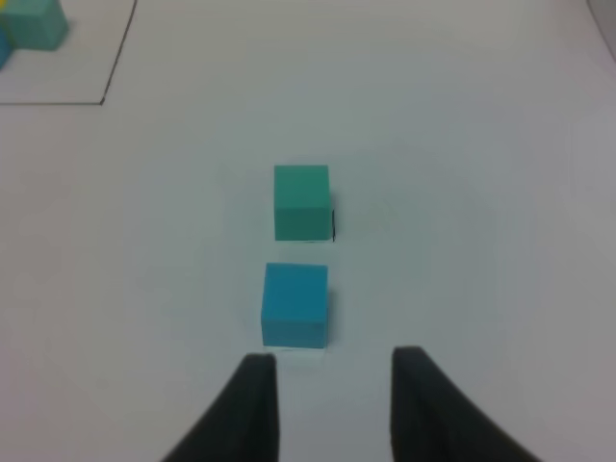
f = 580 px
<question>How much more remote from the camera is the spot at (x=387, y=134) than the spot at (x=440, y=436)? Report lengths in cm.</question>
<answer>Approximately 42.3 centimetres</answer>
<question>What distance is the spot at (x=166, y=39) from the camera at? Report lengths in cm.</question>
<answer>Approximately 59.7 centimetres</answer>
<question>Give the depth of the spot at (x=383, y=346) relative to the camera. Report lengths in cm.</question>
<answer>Approximately 37.7 centimetres</answer>
<question>Estimate depth: the spot at (x=162, y=334). Report lengths in cm.</question>
<answer>Approximately 38.2 centimetres</answer>
<question>Measure the spot at (x=166, y=39) to the spot at (x=257, y=83), straight line. Report lengths in cm.</question>
<answer>Approximately 11.9 centimetres</answer>
